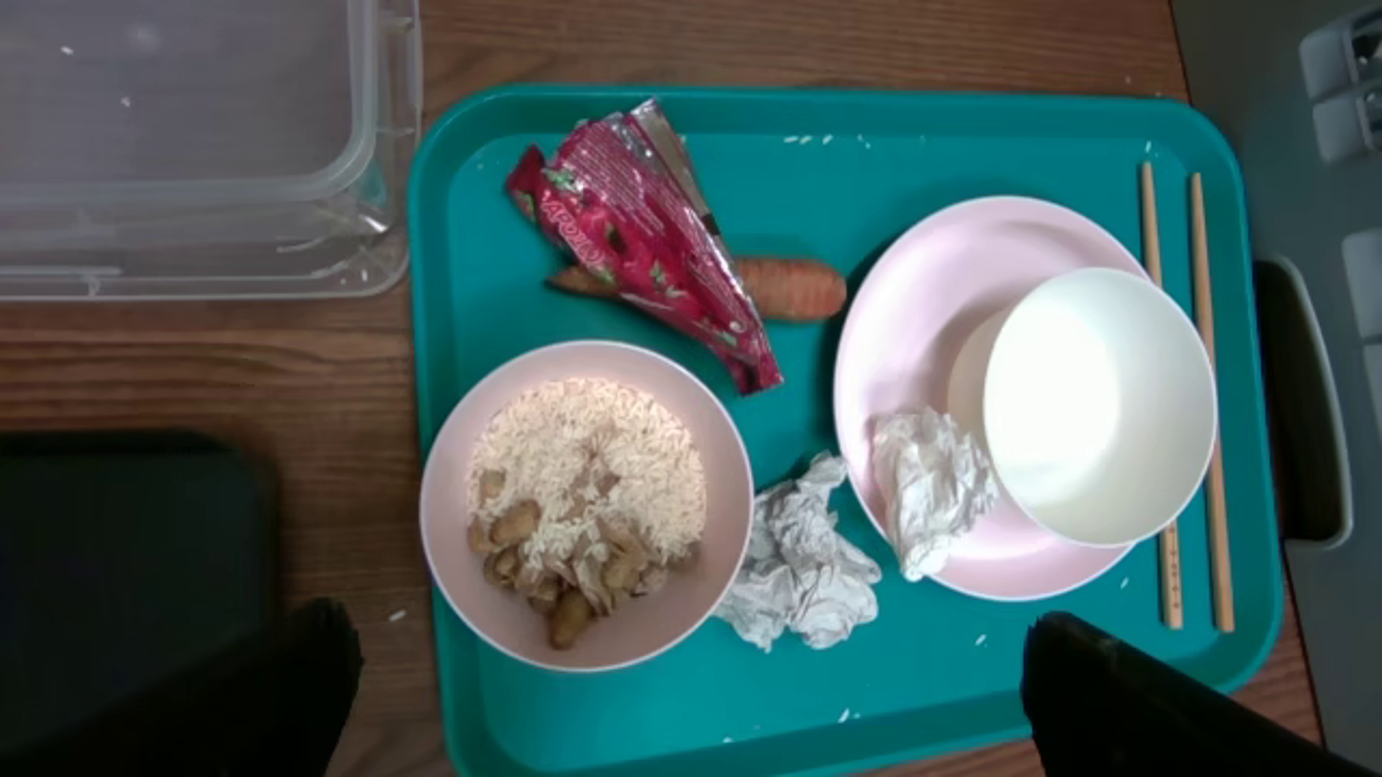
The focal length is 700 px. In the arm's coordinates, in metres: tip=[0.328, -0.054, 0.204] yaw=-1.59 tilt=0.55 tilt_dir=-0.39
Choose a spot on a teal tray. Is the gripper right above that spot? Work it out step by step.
Teal tray: at (972, 680)
Spot straight below the gripper: (588, 502)
Error right in the picture ≈ 0.186 m
Error up in the picture ≈ -0.090 m
Picture right, in the arm's axes = (cos(yaw), sin(yaw)) = (cos(-1.59), sin(-1.59)) = (-0.019, -1.000)
Picture up, in the arm's axes = (-sin(yaw), cos(yaw)) = (1.000, -0.019)
Move = error right · picture right + error up · picture up = 0.186 · (-0.019, -1.000) + (-0.090) · (1.000, -0.019) = (-0.094, -0.184) m
Goal = tip + move = (0.328, -0.054) + (-0.094, -0.184) = (0.234, -0.238) m
Distance to move = √((-0.094)² + (-0.184)²) = 0.207 m
Lined up (within 0.02 m)? 0.207 ≥ 0.02, so no
